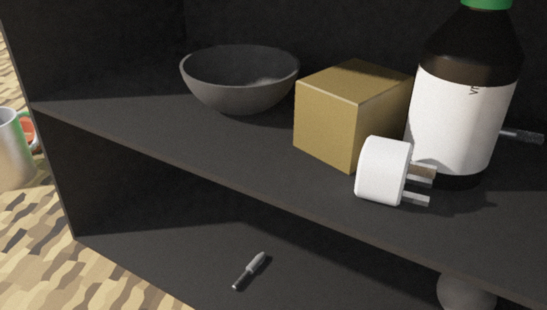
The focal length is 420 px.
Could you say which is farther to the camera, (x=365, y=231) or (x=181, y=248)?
(x=181, y=248)

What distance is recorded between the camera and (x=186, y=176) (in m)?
0.643

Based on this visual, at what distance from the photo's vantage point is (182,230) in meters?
0.544

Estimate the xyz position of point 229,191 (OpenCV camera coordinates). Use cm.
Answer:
(-6.5, 5.3, 61.3)

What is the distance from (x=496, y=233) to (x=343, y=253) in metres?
0.256

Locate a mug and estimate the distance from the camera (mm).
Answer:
(15,151), 605 mm

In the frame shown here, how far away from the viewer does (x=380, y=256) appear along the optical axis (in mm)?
510

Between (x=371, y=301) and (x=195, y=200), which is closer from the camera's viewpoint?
(x=371, y=301)

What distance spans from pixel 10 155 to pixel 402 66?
547 mm

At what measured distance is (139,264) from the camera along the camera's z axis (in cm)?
49.5

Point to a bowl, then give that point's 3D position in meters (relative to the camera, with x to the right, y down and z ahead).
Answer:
[239, 73], at (-0.037, -0.089, 0.458)

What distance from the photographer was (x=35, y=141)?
676mm

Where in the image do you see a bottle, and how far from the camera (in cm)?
(464, 92), 27.1 cm

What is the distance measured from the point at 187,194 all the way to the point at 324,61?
0.272 m

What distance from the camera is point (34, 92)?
43.0 centimetres

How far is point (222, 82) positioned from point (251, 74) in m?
0.032

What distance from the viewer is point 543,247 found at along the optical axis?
265 millimetres

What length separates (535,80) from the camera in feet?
1.300

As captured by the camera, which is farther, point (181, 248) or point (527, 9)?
point (181, 248)

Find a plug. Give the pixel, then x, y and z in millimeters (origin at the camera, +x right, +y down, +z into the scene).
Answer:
(250,269), at (-26, 131, 480)

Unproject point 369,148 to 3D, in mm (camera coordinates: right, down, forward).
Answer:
(65, -5, 284)
